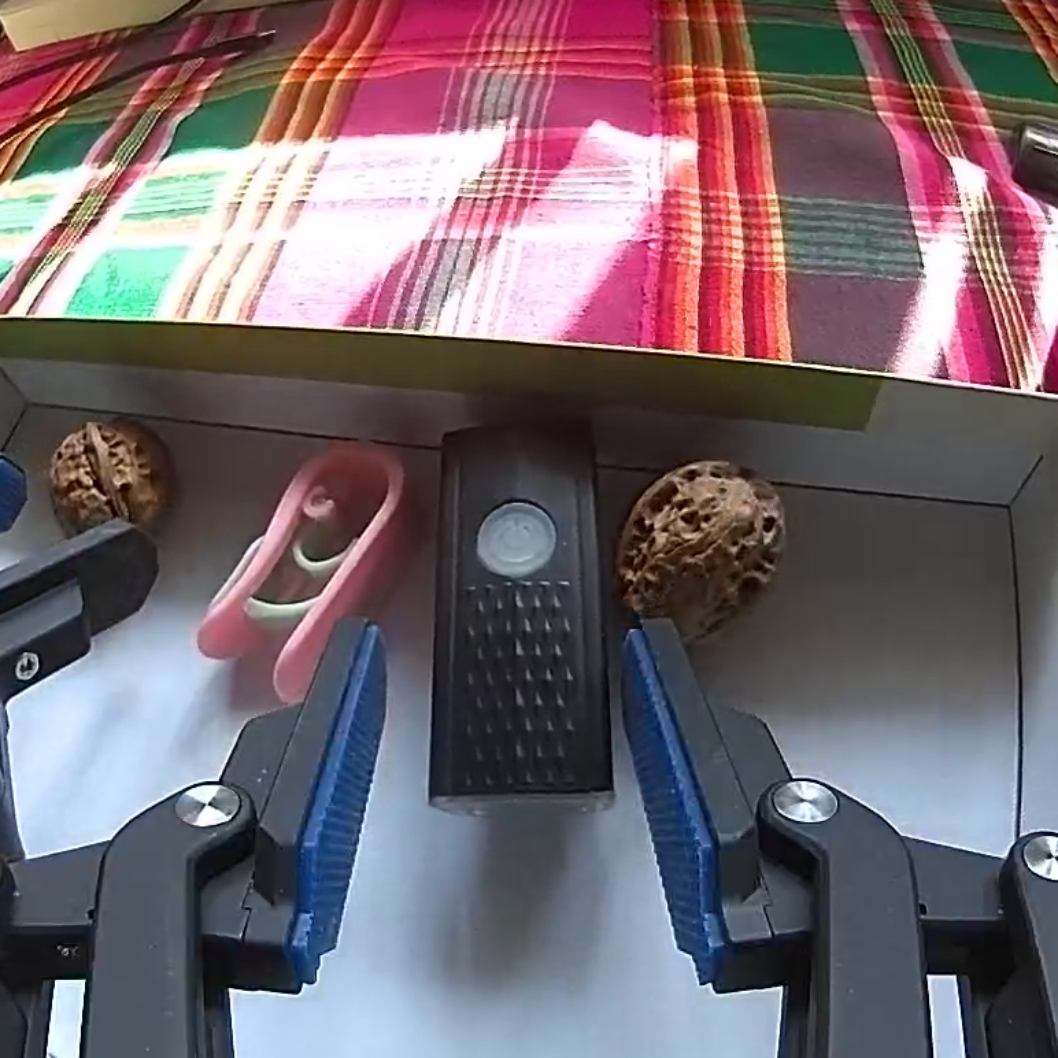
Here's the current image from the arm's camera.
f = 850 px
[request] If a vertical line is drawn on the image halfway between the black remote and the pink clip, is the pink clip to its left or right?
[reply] left
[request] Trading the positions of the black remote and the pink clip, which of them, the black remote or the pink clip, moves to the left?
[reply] the black remote
